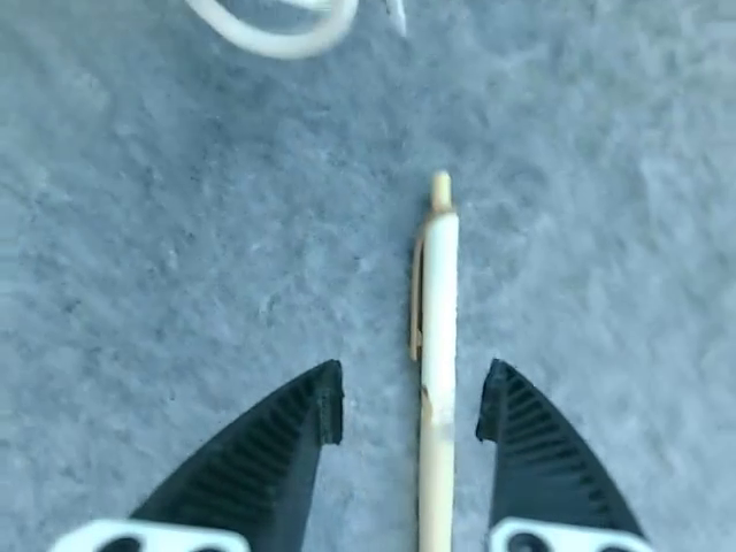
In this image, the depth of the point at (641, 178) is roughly 17.3 centimeters.
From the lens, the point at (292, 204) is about 16.8 centimeters away.
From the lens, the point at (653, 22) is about 17.0 centimeters away.
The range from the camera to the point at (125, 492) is 17.1 centimeters.
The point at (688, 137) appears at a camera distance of 17.3 centimeters.
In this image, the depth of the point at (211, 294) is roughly 16.9 centimeters.
